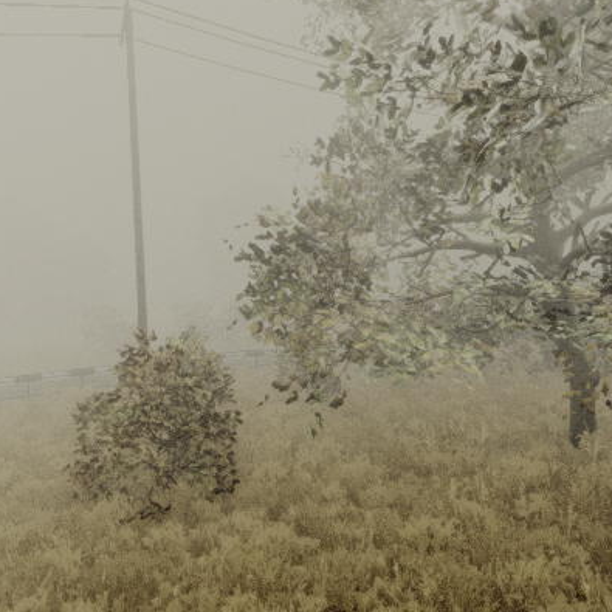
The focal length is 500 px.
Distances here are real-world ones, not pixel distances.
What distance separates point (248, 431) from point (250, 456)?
1854 millimetres

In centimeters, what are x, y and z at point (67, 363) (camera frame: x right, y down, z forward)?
(-1435, 340, 2820)

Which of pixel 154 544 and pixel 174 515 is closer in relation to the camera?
pixel 154 544

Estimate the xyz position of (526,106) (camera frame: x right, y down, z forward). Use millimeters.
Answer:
(1893, -1772, 4562)

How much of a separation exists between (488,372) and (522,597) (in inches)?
526

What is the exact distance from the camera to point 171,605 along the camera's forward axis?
5.09m

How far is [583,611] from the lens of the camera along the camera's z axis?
5.23m

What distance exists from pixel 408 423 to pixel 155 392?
19.1 ft

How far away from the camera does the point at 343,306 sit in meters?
9.18

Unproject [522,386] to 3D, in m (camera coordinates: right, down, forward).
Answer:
(5.97, 2.21, 15.15)

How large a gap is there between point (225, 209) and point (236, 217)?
71.9 inches

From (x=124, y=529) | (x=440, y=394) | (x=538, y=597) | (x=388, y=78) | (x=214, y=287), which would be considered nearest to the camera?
(x=388, y=78)

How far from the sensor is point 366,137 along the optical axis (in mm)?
9636

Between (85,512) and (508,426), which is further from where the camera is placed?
(508,426)

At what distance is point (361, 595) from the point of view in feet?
18.9

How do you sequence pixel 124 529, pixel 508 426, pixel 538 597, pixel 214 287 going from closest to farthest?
pixel 538 597 → pixel 124 529 → pixel 508 426 → pixel 214 287

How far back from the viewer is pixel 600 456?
387 inches

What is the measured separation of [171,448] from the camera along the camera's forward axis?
27.5 feet
